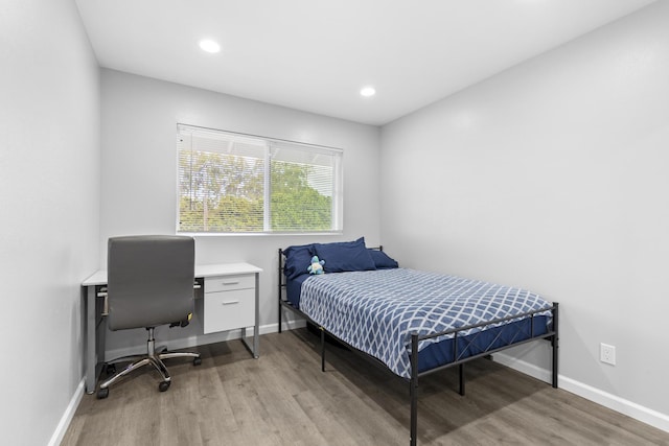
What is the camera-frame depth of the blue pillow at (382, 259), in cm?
381.1
